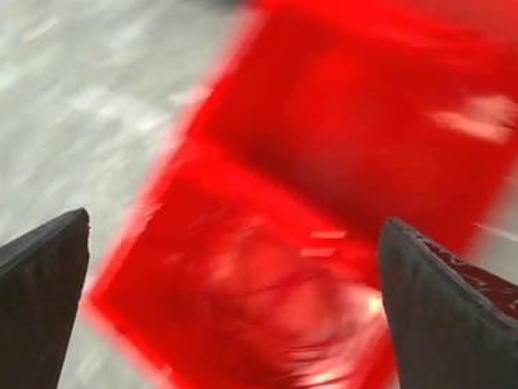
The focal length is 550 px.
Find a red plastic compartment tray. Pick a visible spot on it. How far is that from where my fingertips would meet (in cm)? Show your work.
Where the fingertips would meet: pixel (232, 228), depth ≈ 14.9 cm
Red plastic compartment tray: pixel (383, 89), depth ≈ 37.0 cm
Ahead = object depth - fingertip depth = 37.0 - 14.9 = 22.1 cm
Right of the fingertips ≈ 9.3 cm
Down from the fingertips ≈ -6.7 cm
Straight-line distance = √(ahead² + right² + down²) = √(22.1² + 9.3² + (-6.7)²) = 24.9 cm
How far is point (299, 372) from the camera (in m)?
0.358
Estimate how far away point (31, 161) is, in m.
0.495
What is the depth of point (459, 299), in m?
0.091
